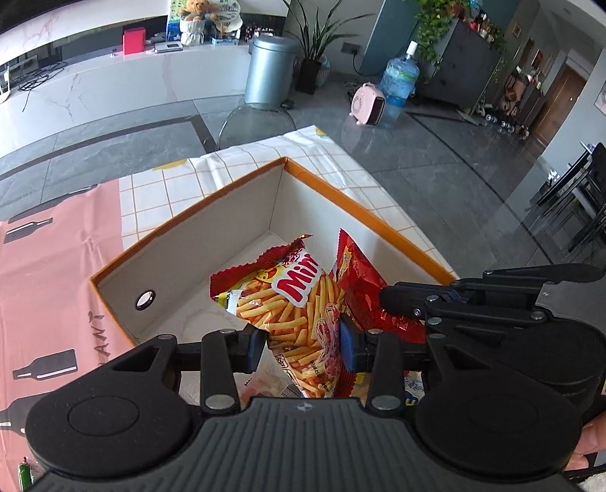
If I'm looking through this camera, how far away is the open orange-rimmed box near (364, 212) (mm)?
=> About 250 mm
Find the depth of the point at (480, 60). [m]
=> About 1.910 m
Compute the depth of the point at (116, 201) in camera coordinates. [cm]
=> About 31.3 cm
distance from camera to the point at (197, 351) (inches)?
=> About 3.5 in
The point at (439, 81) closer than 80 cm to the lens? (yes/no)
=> No
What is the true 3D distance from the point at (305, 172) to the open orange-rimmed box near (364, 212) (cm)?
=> About 6.9 cm
